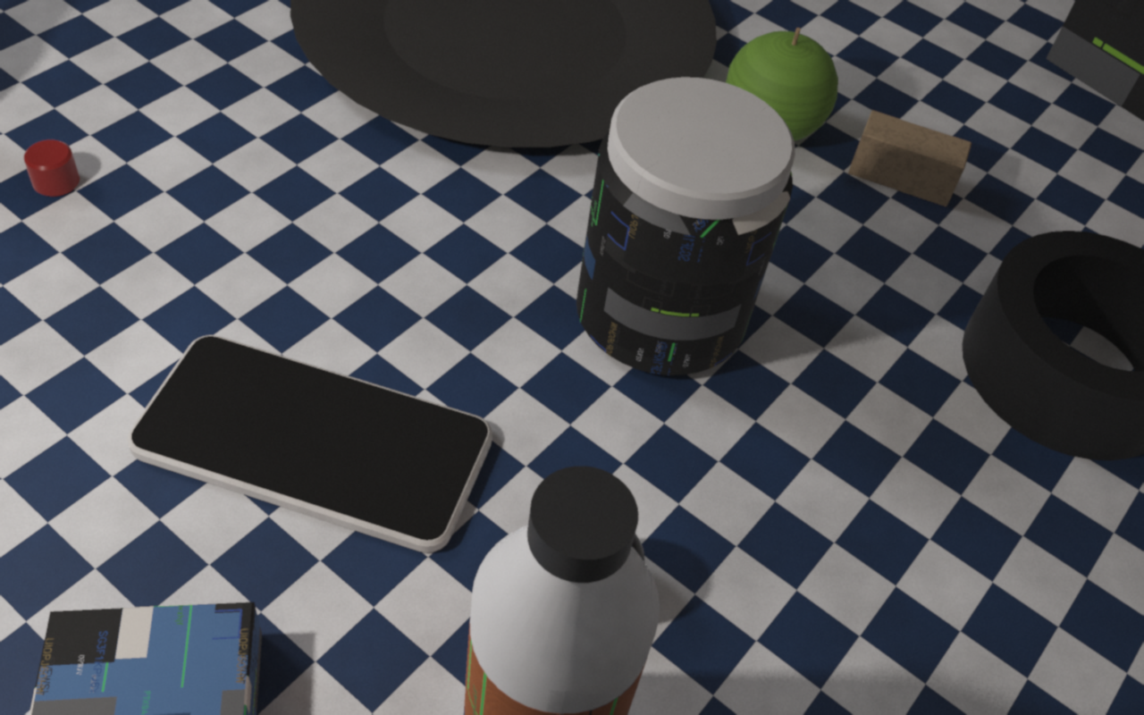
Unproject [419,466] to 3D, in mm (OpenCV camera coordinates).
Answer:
(-68, 49, 512)

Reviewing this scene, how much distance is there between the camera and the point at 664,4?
75.6cm

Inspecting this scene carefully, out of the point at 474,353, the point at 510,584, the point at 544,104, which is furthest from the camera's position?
the point at 544,104

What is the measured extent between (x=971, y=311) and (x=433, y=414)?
0.299 m

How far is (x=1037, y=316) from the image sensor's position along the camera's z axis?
55.5 cm

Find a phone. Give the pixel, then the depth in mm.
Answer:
(315, 441), 515 mm

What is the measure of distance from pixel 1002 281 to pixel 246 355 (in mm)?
370

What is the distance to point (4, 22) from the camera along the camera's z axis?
0.694 meters

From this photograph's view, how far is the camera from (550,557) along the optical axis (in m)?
0.310

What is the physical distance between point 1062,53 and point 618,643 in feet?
1.996

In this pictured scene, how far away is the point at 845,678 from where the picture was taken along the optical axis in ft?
1.565

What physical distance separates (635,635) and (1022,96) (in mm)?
555

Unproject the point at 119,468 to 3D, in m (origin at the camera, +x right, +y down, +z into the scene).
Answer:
(-0.200, 0.049, 0.506)

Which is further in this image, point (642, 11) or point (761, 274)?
point (642, 11)

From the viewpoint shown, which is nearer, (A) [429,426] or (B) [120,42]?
(A) [429,426]

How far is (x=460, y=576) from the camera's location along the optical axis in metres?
0.489

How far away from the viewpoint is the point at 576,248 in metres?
0.621

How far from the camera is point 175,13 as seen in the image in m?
0.716
